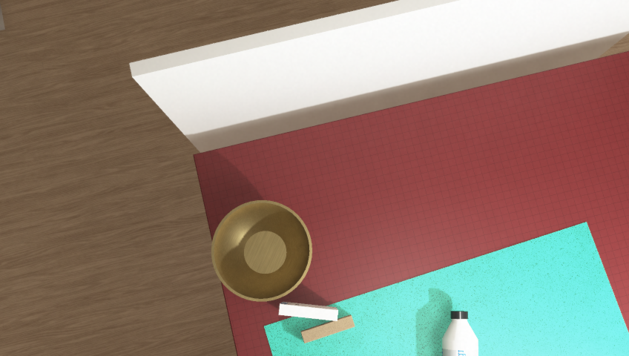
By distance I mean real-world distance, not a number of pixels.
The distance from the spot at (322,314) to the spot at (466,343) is 10.1 in.
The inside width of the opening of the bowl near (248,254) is 6.4 in.
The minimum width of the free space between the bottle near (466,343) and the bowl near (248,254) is 10.3 in.
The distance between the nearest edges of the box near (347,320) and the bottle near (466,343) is 6.0 in.
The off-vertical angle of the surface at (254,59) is 0°.
